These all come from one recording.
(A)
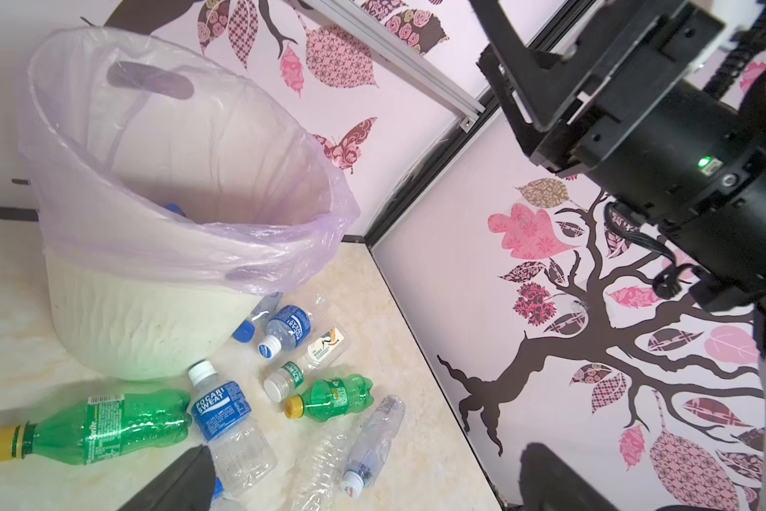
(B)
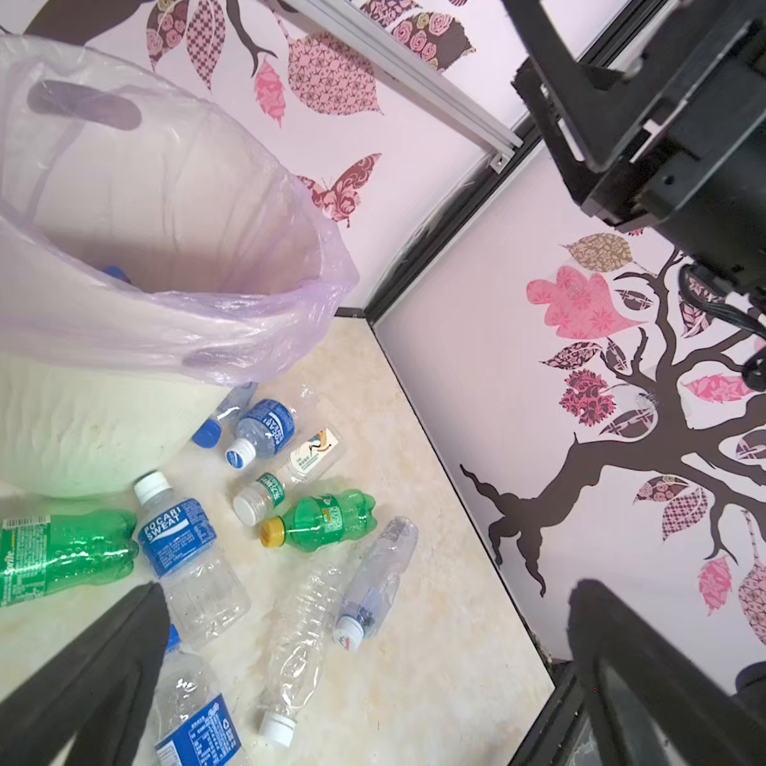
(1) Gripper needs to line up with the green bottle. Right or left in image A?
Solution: left
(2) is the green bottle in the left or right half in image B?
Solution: left
